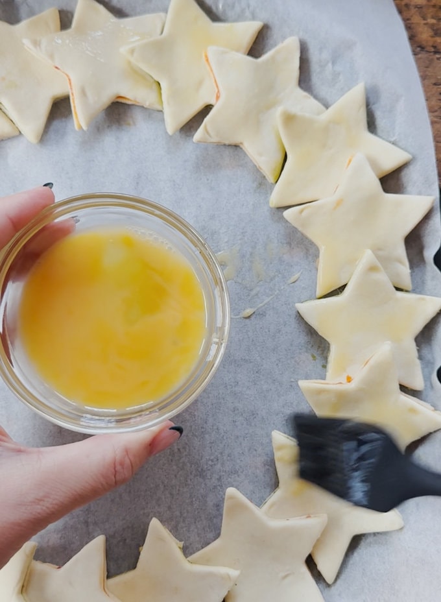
> check: width of the brush bristle at x=339, y=455 < 0.6 inches? Write 1 for yes and 0 for no.
0
> How far from the camera would you say the brush bristle at x=339, y=455 is? Round it. Tell me briefly.
15 inches, roughly.
